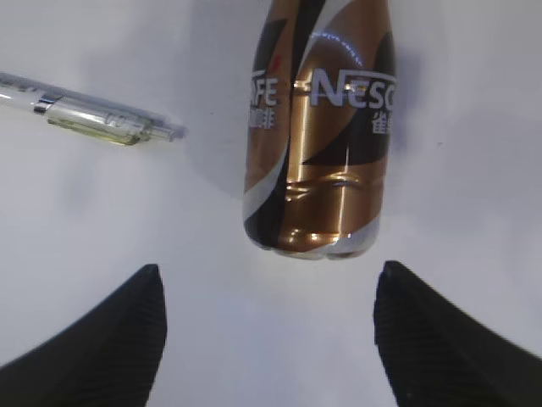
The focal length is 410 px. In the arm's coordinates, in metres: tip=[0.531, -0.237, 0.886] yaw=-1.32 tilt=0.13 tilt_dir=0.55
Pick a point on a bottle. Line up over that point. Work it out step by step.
Bottle: at (320, 122)
Going straight down, the gripper lands at: (270, 225)
Error right in the image ≈ 0.017 m
Error up in the image ≈ 0.039 m
Image right, in the arm's axes = (cos(yaw), sin(yaw)) = (cos(-1.32), sin(-1.32)) = (0.248, -0.969)
Image up, in the arm's axes = (-sin(yaw), cos(yaw)) = (0.969, 0.248)
Move = error right · image right + error up · image up = 0.017 · (0.248, -0.969) + 0.039 · (0.969, 0.248) = (0.042, -0.007) m
Target = tip + move = (0.531, -0.237) + (0.042, -0.007) = (0.573, -0.244) m
Distance to move = √(0.042² + (-0.007)²) = 0.043 m
Lined up before moving (within 0.02 m)? 0.043 ≥ 0.02, so no
